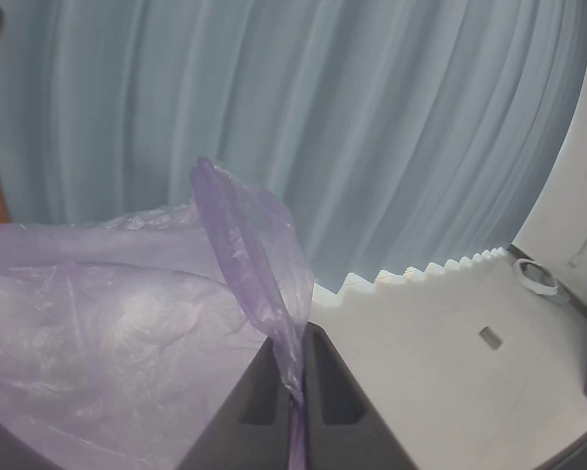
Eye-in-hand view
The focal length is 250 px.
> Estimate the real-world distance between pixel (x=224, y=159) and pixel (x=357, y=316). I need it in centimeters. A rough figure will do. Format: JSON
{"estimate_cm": 71}
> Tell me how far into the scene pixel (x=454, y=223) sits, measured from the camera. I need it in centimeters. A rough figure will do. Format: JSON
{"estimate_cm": 105}
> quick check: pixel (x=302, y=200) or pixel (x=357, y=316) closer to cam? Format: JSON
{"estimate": "pixel (x=302, y=200)"}
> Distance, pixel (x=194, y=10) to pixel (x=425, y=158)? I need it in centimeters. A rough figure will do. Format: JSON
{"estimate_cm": 77}
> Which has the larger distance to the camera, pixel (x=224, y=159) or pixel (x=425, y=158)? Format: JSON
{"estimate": "pixel (x=425, y=158)"}
